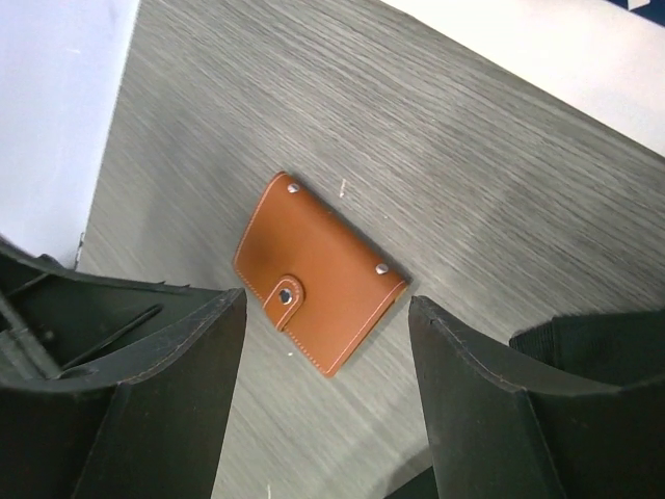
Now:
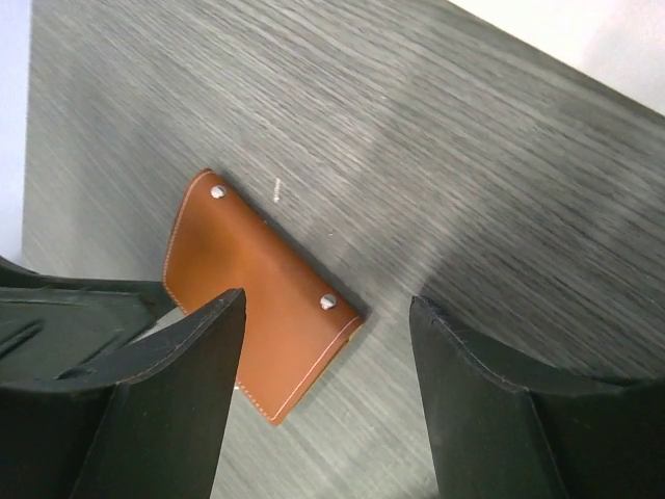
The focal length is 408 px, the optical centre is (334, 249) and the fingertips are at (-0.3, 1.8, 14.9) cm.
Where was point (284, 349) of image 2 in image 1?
[341, 311]
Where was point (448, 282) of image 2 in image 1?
[477, 252]
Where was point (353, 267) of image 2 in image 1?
[402, 245]
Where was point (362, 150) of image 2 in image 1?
[414, 157]
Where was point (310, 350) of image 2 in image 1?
[361, 311]
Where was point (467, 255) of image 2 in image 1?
[492, 232]
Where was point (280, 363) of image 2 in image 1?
[337, 322]
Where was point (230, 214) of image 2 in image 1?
[301, 206]
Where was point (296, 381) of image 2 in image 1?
[347, 340]
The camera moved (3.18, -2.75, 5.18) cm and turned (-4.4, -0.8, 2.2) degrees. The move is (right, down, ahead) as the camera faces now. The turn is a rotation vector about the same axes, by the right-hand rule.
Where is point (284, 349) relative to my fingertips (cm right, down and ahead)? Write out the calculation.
Same point in image 1: (341, 311)
Lens distortion: small
Corrected for the turn = (341, 311) rotated by (4.4, 0.8, -2.2) degrees = (348, 279)
Shift in y = 279 - 349 = -70 px
Pixels from centre = 279 - 249 = 30 px
Depth = (focal length * move down - pixels from centre * move ahead) / shift = (408 * (-2.75) - 30 * 5.18) / (-70) = (-1122 - 155.4) / (-70) = -1277.4 / (-70) = 18.2 cm
Right of the camera = (x - centre x) * depth / focal length = (284 - 334) * 18.2 / 408 = -2.2 cm
Down from the camera = (y - centre y) * depth / focal length = (349 - 249) * 18.2 / 408 = 4.5 cm
Offset = (right, down, depth) - fingertips = (-2.2, 4.5, 18.2) - (-0.3, 1.8, 14.9) = (-1.9, 2.7, 3.3) cm
Would closing now pinch that exact spot? no
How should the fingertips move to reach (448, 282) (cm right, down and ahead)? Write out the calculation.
Same point in image 1: (477, 252)
Lens distortion: small
Corrected for the turn = (477, 252) rotated by (4.4, 0.8, -2.2) degrees = (483, 215)
Shift in y = 215 - 282 = -67 px
Pixels from centre = 215 - 249 = -34 px
Depth = (focal length * move down - pixels from centre * move ahead) / shift = (408 * (-2.75) - (-34) * 5.18) / (-67) = (-1122 - (-176.12)) / (-67) = -945.88 / (-67) = 14.1 cm
Right of the camera = (x - centre x) * depth / focal length = (448 - 334) * 14.1 / 408 = 3.9 cm
Down from the camera = (y - centre y) * depth / focal length = (282 - 249) * 14.1 / 408 = 1.1 cm
Offset = (right, down, depth) - fingertips = (3.9, 1.1, 14.1) - (-0.3, 1.8, 14.9) = (4.2, -0.7, -0.8) cm
Would closing now pinch that exact spot? maybe
